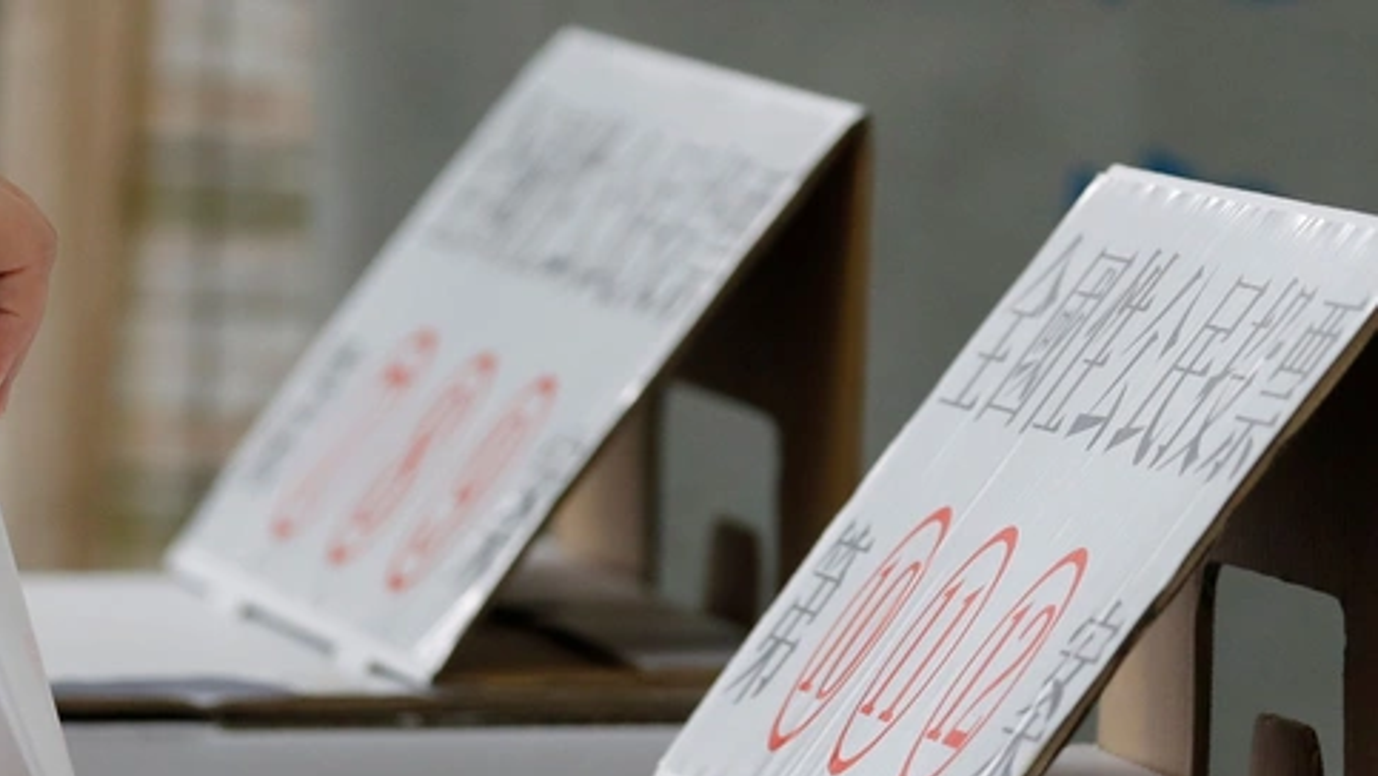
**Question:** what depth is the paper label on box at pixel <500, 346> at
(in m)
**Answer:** Maybe 1.813 m.

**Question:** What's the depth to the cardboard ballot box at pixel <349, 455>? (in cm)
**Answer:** It's about 185.9 cm away.

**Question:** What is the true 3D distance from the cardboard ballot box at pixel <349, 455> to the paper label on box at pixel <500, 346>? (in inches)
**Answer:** About 2.9 in.

